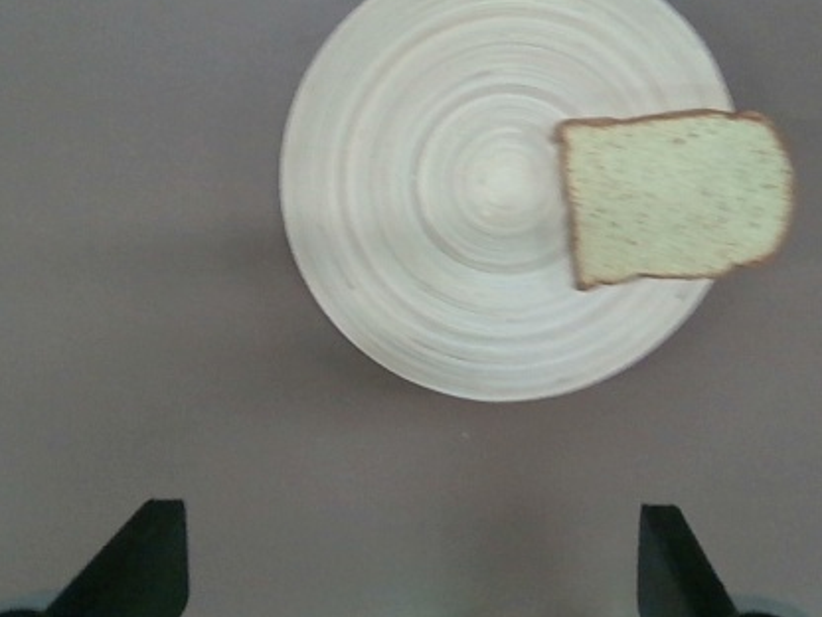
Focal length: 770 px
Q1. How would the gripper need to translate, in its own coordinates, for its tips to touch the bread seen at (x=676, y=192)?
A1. 15 cm to the right; 6 cm up; 34 cm forward

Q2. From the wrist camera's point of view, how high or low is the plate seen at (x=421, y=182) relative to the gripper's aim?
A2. 6 cm up

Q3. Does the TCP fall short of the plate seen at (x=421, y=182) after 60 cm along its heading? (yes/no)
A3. no

